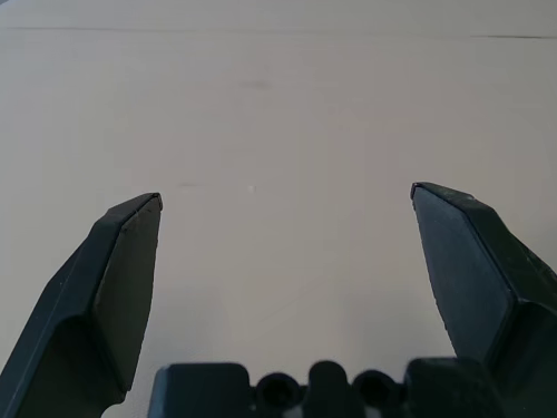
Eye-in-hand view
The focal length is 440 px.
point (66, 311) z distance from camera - 8 centimetres.
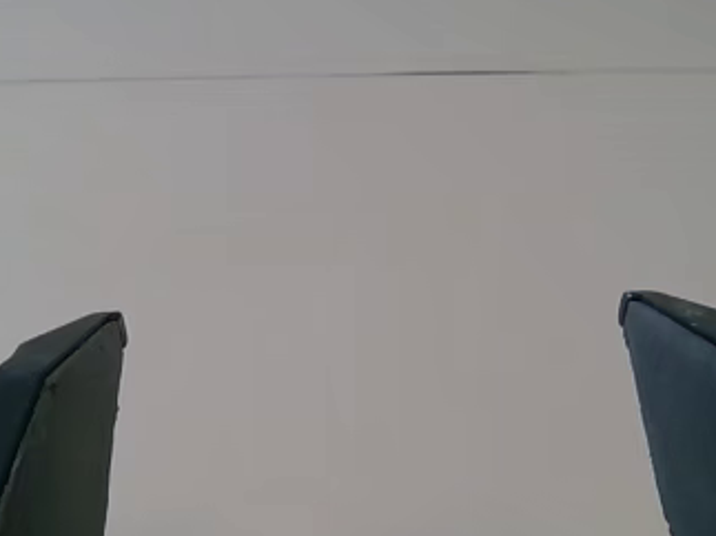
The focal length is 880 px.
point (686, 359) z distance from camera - 11 centimetres.
